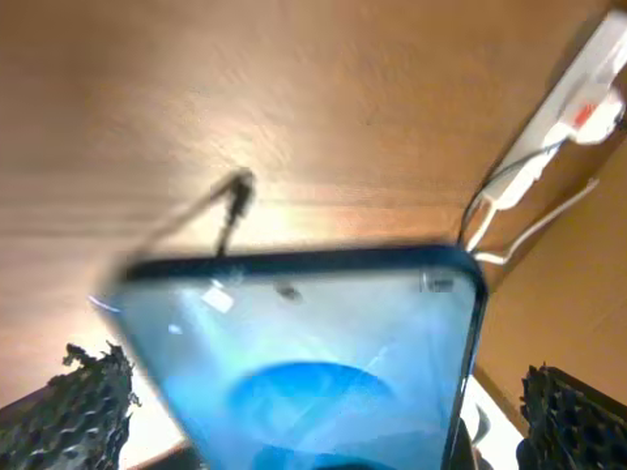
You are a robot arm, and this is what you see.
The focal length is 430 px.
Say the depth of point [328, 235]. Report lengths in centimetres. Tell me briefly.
About 34.3 cm from the camera.

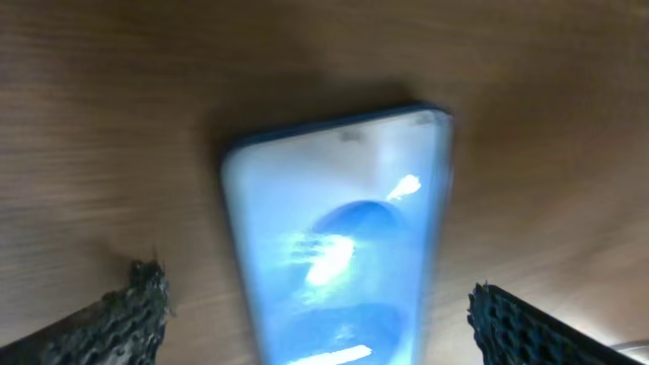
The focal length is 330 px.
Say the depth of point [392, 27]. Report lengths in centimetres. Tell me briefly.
About 10.2 cm from the camera.

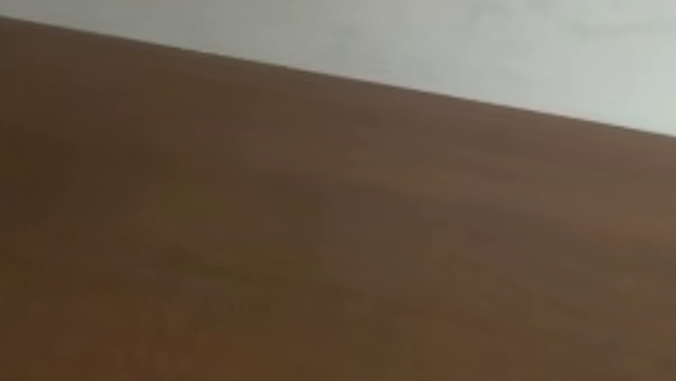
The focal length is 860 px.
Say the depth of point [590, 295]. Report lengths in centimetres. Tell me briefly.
About 42.3 cm from the camera.

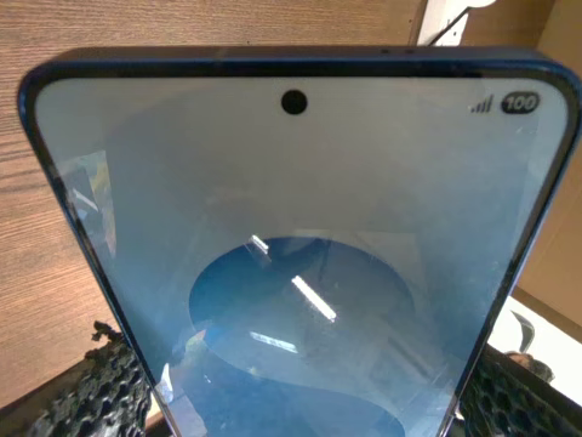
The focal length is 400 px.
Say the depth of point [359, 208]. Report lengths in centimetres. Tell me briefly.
About 6.2 cm from the camera.

